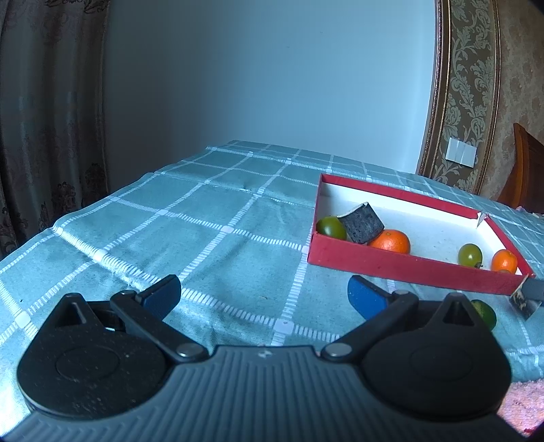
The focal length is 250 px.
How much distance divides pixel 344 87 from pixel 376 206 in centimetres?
59.8

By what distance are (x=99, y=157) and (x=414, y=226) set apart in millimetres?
1048

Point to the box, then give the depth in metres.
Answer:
[391, 267], 0.213 metres

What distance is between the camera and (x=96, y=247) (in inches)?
8.39

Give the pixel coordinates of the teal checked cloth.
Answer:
(211, 218)

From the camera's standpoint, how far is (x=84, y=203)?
810 mm

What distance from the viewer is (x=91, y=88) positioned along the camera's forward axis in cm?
69.7

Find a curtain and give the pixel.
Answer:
[51,119]

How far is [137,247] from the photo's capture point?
227 mm

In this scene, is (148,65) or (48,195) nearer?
(48,195)

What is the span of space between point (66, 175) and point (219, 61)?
674mm

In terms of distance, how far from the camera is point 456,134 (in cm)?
73.8

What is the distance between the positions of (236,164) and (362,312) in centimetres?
42.4

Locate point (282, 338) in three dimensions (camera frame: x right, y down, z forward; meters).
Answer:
(0.012, 0.083, 0.158)

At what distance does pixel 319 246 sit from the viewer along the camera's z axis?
0.732ft

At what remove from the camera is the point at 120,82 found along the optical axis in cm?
74.5

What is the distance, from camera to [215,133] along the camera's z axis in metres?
0.852

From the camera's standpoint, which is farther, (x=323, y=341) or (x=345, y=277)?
(x=345, y=277)

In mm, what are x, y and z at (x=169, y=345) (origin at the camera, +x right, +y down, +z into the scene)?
(-27, 37, 62)

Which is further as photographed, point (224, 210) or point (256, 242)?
point (224, 210)
